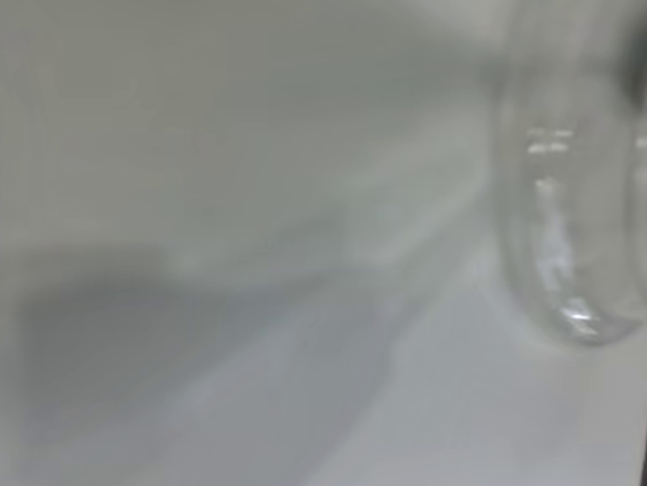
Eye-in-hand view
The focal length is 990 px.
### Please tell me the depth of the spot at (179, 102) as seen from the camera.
11.9 cm

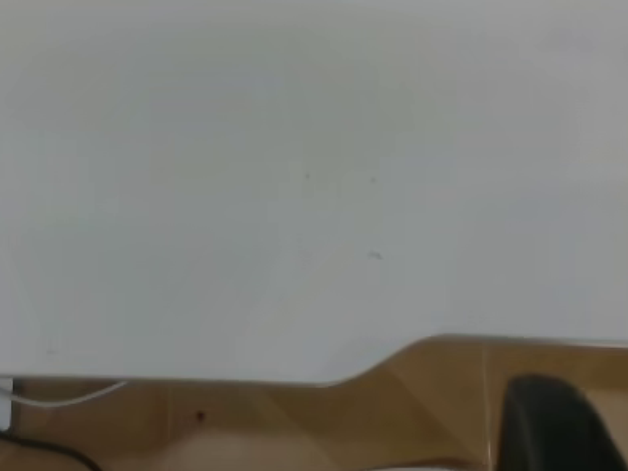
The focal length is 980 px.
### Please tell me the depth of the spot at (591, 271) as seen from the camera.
46.9 cm

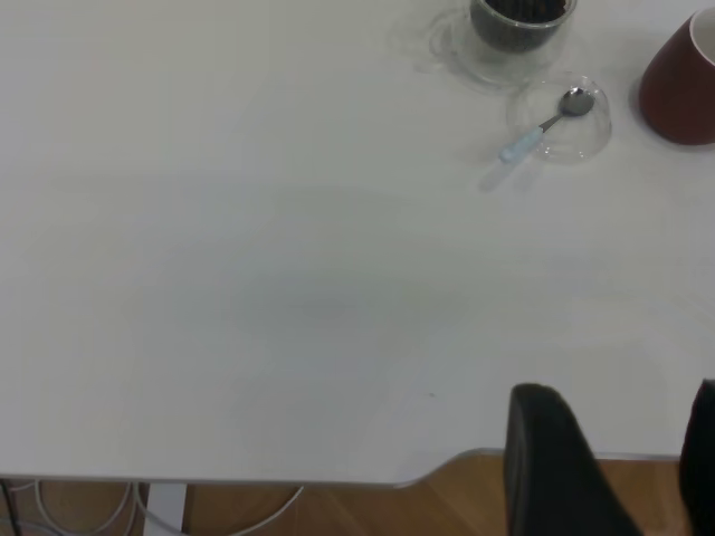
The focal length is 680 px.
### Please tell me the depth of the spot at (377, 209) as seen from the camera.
53.1 cm

